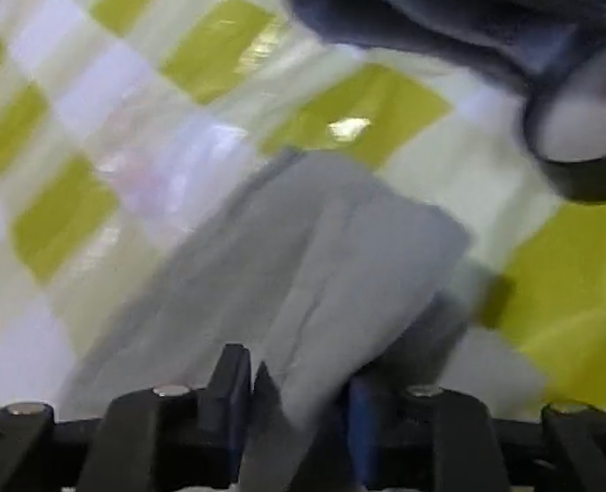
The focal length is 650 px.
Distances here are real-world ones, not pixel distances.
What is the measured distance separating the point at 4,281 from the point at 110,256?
0.075 metres

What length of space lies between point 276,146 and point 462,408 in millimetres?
179

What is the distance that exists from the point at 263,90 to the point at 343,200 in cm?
12.5

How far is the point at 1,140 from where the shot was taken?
38.5cm

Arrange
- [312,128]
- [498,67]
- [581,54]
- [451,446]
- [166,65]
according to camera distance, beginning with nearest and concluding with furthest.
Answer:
[451,446] < [581,54] < [498,67] < [312,128] < [166,65]

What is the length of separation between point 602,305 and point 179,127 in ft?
0.677

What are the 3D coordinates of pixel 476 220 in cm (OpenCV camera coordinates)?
(5.1, -0.7, 18.8)

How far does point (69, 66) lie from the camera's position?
14.85 inches

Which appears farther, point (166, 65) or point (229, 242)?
point (166, 65)

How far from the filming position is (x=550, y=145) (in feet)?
0.590

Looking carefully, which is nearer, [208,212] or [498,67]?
[498,67]

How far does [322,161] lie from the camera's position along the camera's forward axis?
18.1 cm

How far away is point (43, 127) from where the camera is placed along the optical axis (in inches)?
14.10

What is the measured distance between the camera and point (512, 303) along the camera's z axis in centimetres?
16.7

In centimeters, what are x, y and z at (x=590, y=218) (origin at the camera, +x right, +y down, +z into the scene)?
(7.6, -0.6, 16.3)

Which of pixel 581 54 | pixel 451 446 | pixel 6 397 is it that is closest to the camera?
pixel 451 446

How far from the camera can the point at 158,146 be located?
29.6cm

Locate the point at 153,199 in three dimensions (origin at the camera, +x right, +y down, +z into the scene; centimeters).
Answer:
(-6.5, -2.0, 28.1)

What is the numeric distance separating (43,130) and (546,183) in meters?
0.288

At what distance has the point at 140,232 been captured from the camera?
0.275 m

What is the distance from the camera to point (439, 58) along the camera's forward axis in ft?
0.749

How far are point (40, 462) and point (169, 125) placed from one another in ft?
0.780
